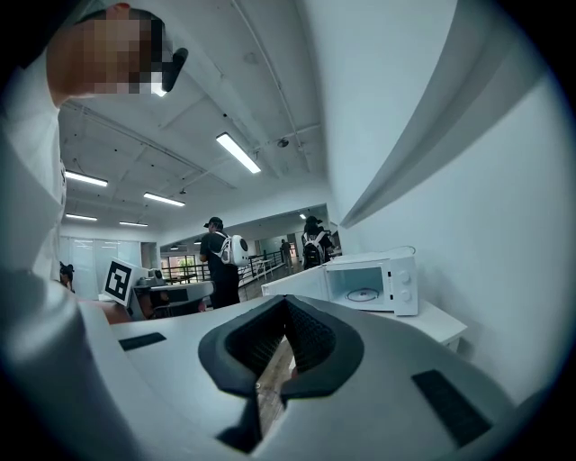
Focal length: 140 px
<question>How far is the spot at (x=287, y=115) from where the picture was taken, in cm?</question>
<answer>189.4 centimeters.</answer>
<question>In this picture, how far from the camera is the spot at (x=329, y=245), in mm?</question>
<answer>2150 millimeters.</answer>
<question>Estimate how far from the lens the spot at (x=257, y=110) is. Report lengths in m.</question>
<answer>1.727 meters.</answer>
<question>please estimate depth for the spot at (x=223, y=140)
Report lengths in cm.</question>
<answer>181.8 centimeters.</answer>
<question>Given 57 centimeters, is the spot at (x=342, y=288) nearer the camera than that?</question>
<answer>No.</answer>
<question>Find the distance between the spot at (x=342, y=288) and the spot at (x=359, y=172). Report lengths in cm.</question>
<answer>93.3 centimeters.</answer>
